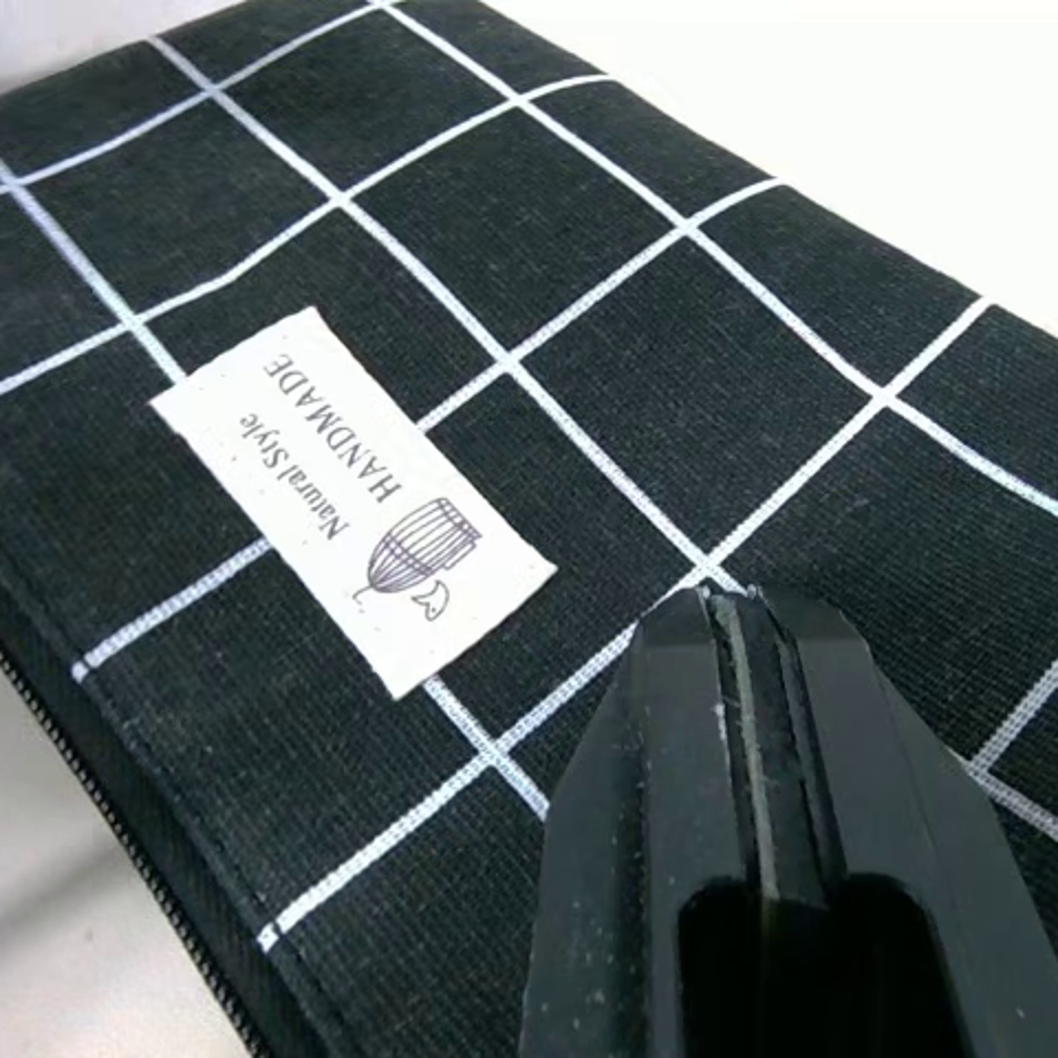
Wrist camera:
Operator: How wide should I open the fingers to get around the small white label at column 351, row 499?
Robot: ~2.3 cm
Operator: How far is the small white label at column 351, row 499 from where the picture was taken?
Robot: ~10.9 cm
